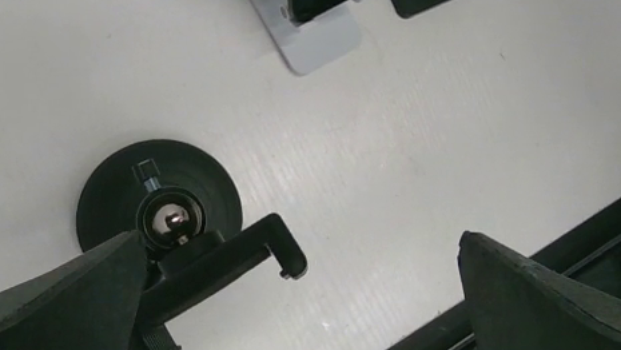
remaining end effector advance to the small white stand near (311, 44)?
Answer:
Estimated 26.1 centimetres.
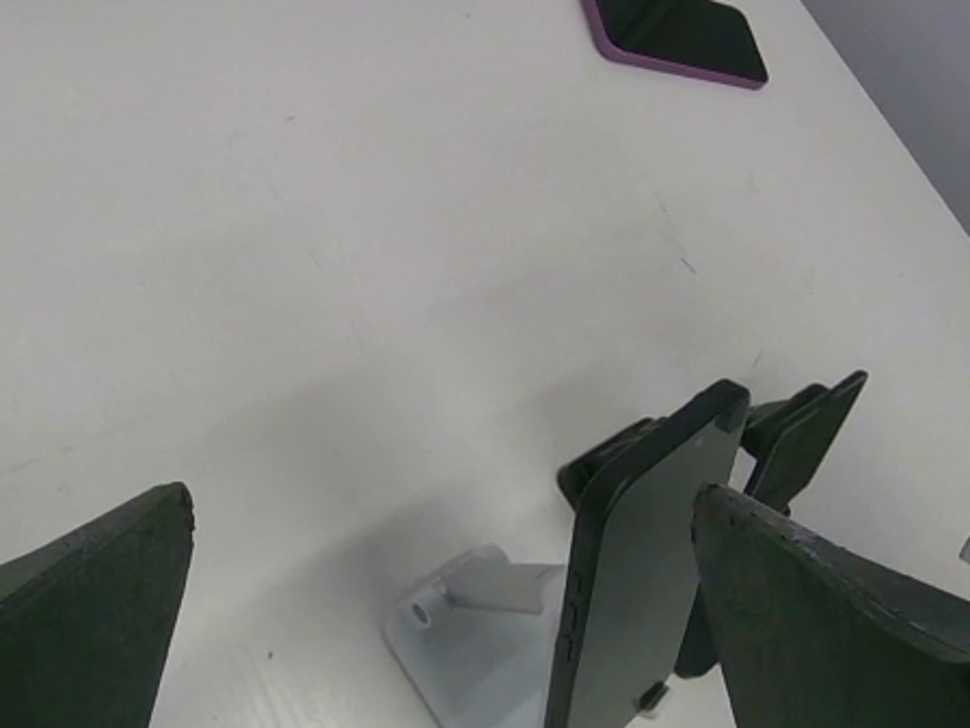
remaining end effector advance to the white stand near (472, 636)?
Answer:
Estimated 6.6 centimetres.
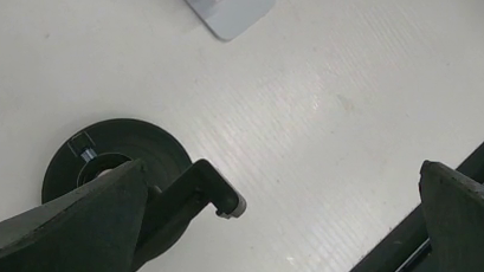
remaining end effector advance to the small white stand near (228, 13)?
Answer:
Estimated 24.5 centimetres.
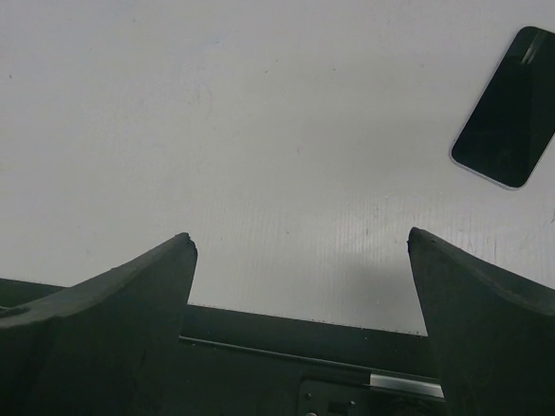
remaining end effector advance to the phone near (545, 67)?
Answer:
Estimated 21.9 centimetres.
